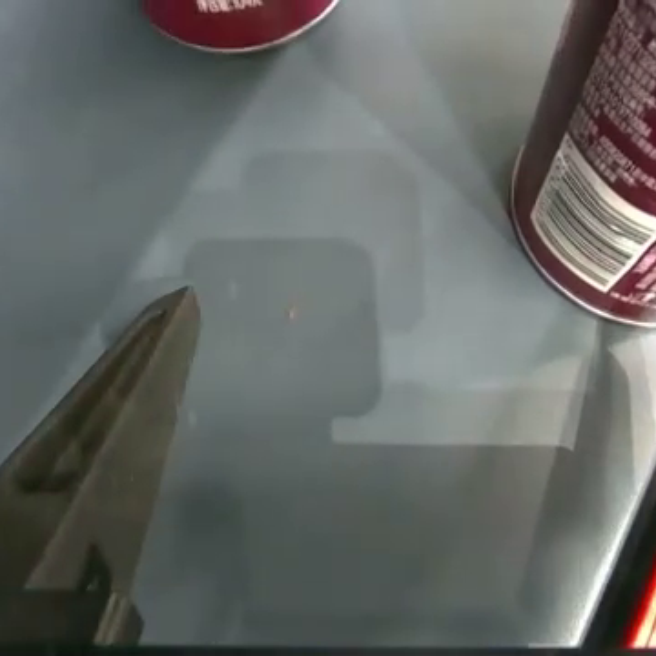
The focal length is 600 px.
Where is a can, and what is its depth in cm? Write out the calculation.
Position in the image: (217, 26)
Endpoints: (155, 26), (312, 26)
Size in the image = 312 - 155 = 157 px
True size ≈ 4.6 cm
Distance from the camera = focal length · true size / size in the image = 600 · 4.6 / 157 = 17.6 cm
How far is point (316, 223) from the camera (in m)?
0.156
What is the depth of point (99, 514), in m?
0.083
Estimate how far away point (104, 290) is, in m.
0.154
